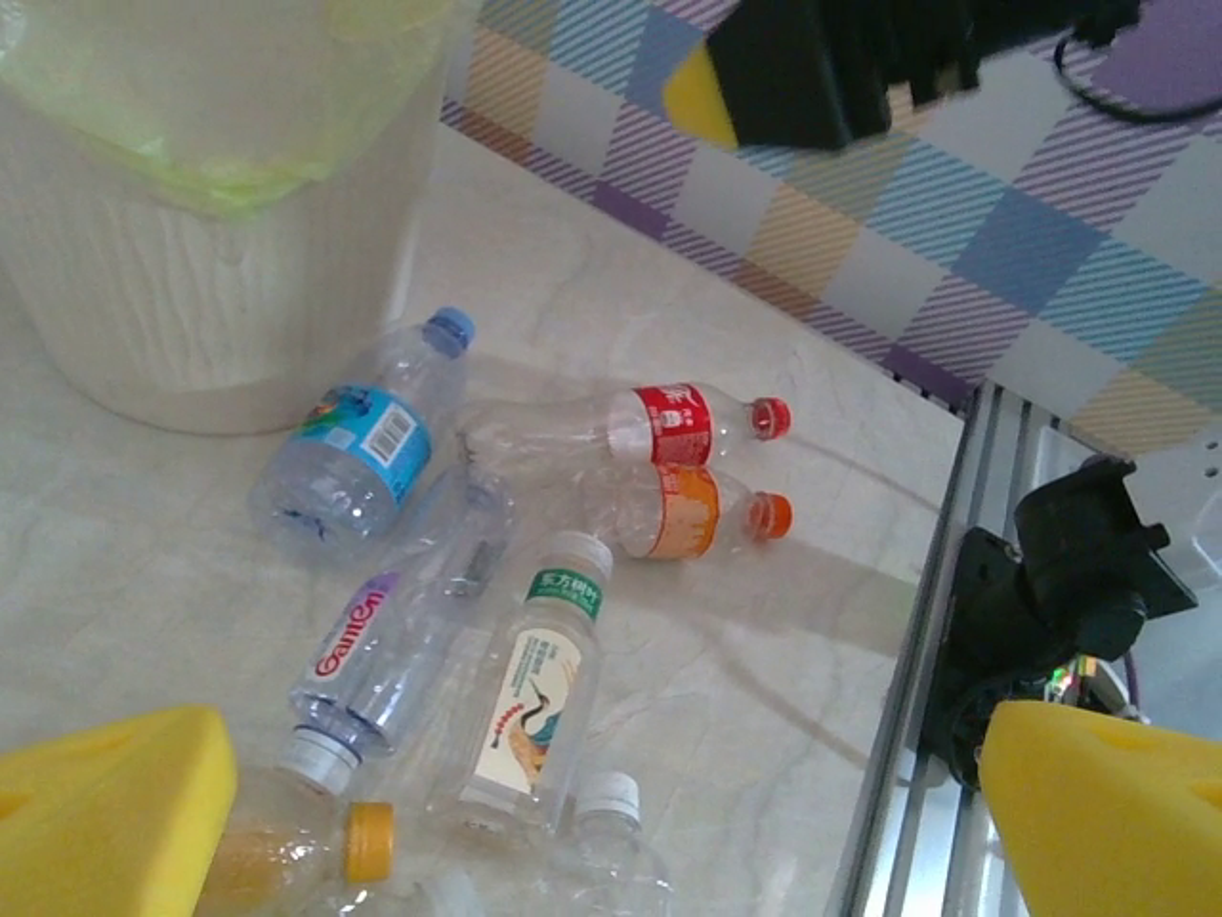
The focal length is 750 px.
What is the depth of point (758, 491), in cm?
50.8
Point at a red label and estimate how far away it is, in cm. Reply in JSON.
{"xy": [680, 419], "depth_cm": 48.1}
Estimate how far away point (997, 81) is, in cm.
58.3
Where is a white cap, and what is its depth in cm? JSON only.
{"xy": [312, 755], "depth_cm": 31.5}
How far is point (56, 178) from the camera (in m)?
0.305
